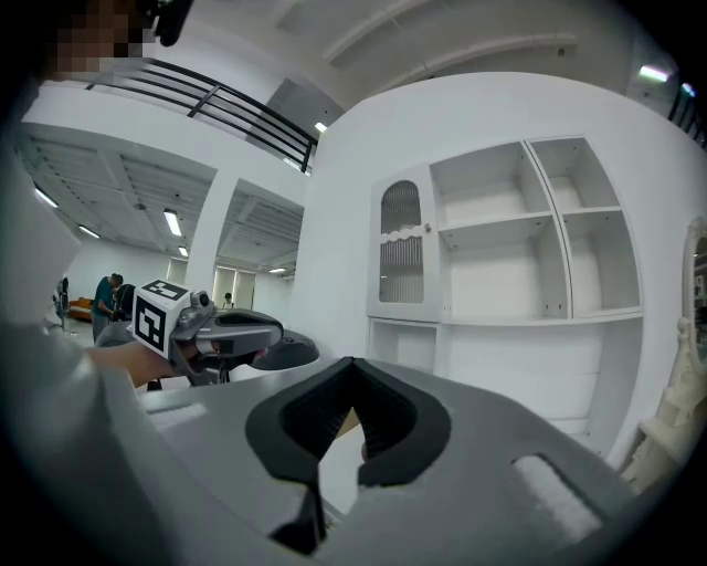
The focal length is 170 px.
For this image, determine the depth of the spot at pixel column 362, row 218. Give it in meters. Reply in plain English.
Looking through the camera, the spot at pixel column 362, row 218 is about 1.106 meters away.
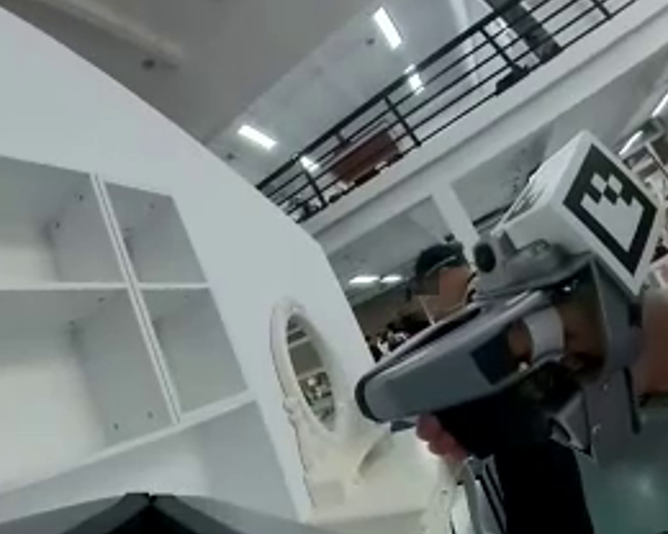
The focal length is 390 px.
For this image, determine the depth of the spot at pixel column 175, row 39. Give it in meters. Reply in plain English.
Looking through the camera, the spot at pixel column 175, row 39 is about 4.422 meters away.
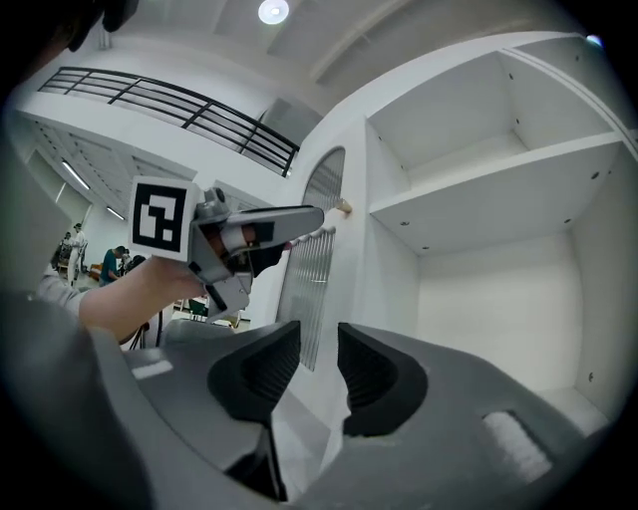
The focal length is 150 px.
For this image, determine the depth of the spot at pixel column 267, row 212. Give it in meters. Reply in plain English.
Looking through the camera, the spot at pixel column 267, row 212 is about 0.137 meters away.
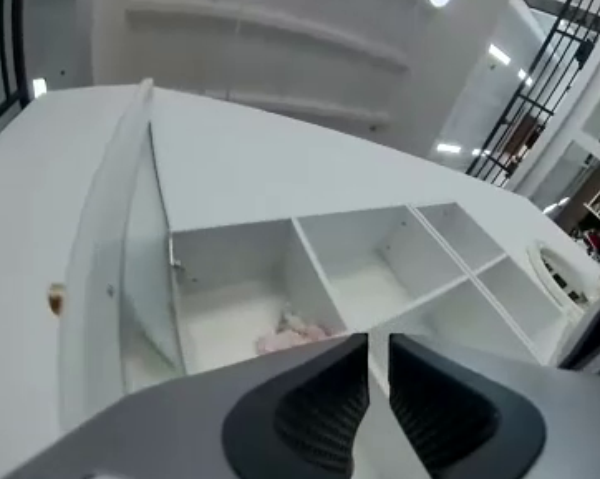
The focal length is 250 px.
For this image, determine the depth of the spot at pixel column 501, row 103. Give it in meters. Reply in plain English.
Looking through the camera, the spot at pixel column 501, row 103 is about 4.152 meters away.
